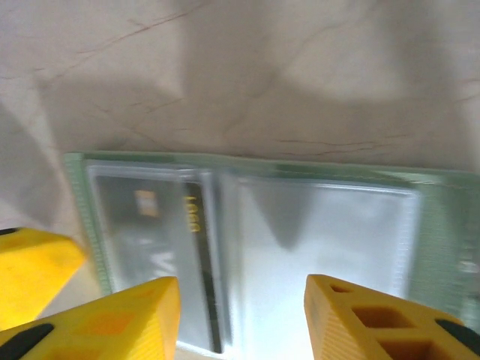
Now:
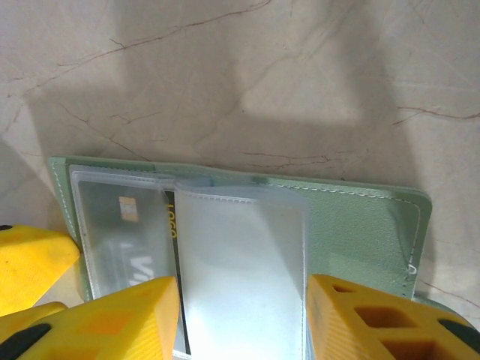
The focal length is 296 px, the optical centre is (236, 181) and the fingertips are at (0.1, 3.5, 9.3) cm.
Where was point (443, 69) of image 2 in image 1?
out of view
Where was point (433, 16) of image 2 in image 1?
out of view
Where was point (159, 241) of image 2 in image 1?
[181, 236]
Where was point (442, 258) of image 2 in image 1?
out of view
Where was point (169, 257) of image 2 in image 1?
[193, 252]
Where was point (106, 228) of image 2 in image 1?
[124, 224]
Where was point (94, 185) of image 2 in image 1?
[111, 180]
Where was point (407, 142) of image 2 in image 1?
[476, 121]
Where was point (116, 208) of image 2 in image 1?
[135, 203]
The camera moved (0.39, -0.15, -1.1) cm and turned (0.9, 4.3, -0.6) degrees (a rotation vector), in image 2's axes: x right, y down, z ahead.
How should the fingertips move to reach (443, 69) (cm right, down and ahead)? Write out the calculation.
In image 1: out of view, so can't triangulate
Estimated depth ≈ 8.4 cm
Right of the camera = (x - centre x) * depth / focal length = (443 - 236) * 8.4 / 296 = 5.9 cm
Down from the camera = (y - centre y) * depth / focal length = (69 - 181) * 8.4 / 296 = -3.2 cm
From the fingertips = (right, down, depth) - fingertips = (5.9, -3.2, 8.4) - (0.1, 3.5, 9.3) = (5.8, -6.7, -0.9) cm
Would the fingertips close on that exact spot? no
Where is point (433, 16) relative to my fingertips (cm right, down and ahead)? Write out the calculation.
In image 1: out of view, so can't triangulate
Estimated depth ≈ 8.1 cm
Right of the camera = (x - centre x) * depth / focal length = (433 - 236) * 8.1 / 296 = 5.4 cm
Down from the camera = (y - centre y) * depth / focal length = (16 - 181) * 8.1 / 296 = -4.5 cm
From the fingertips = (right, down, depth) - fingertips = (5.4, -4.5, 8.1) - (0.1, 3.5, 9.3) = (5.3, -8.0, -1.2) cm
Would the fingertips close on that exact spot? no
